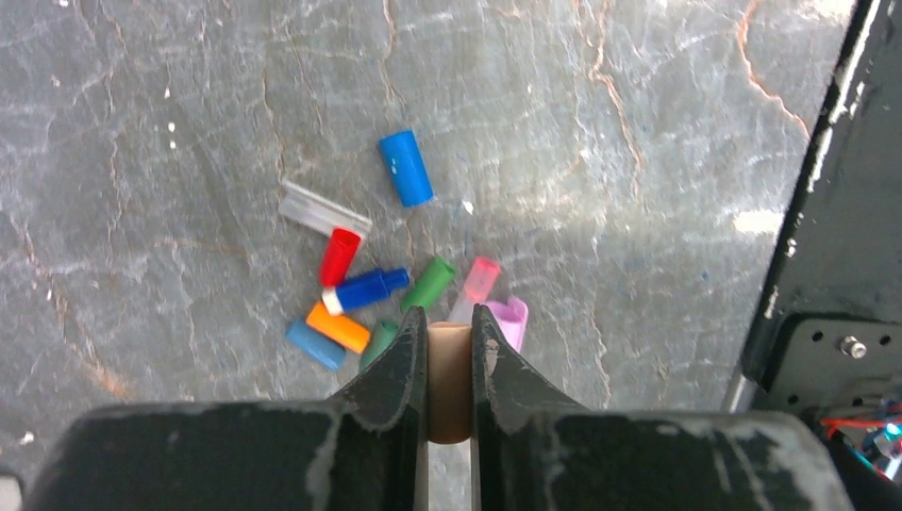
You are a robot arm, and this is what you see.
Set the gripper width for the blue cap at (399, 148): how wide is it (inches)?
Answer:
0.6 in
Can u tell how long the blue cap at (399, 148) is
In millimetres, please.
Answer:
30 mm
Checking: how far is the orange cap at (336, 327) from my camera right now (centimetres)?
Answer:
21.9 cm
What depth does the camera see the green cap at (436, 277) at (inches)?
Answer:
8.5 in
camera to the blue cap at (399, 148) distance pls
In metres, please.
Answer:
0.191 m
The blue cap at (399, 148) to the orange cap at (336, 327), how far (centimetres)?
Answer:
9.0 cm
